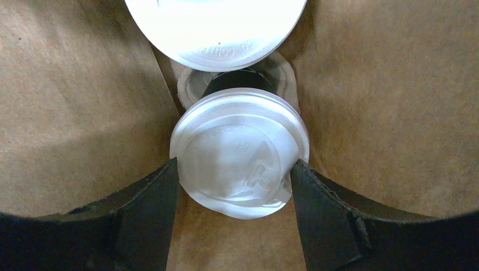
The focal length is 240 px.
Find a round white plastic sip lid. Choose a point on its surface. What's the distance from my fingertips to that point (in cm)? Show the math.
Where the fingertips would meet: pixel (235, 163), depth ≈ 15.0 cm
Round white plastic sip lid: pixel (240, 142), depth ≈ 13.8 cm
Forward = object depth − fingertip depth = 13.8 − 15.0 = -1.2 cm
Right of the fingertips ≈ 0.3 cm
Down from the fingertips ≈ -1.3 cm
Distance = √(forward² + right² + down²) = √((-1.2)² + 0.3² + (-1.3)²) = 1.8 cm
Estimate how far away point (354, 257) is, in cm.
6.8
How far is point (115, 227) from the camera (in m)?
0.068
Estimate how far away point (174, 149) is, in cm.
14.3
